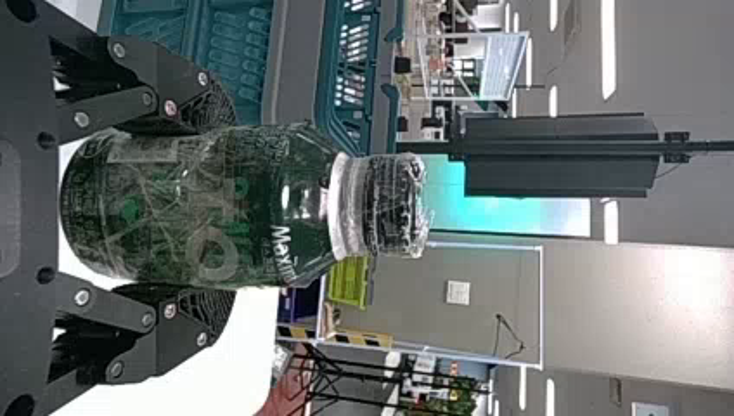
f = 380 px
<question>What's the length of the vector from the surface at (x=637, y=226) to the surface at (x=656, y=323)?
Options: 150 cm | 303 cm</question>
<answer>150 cm</answer>
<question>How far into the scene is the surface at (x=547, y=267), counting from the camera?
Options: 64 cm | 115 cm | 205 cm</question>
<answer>205 cm</answer>
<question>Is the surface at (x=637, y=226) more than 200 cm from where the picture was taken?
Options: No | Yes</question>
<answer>Yes</answer>
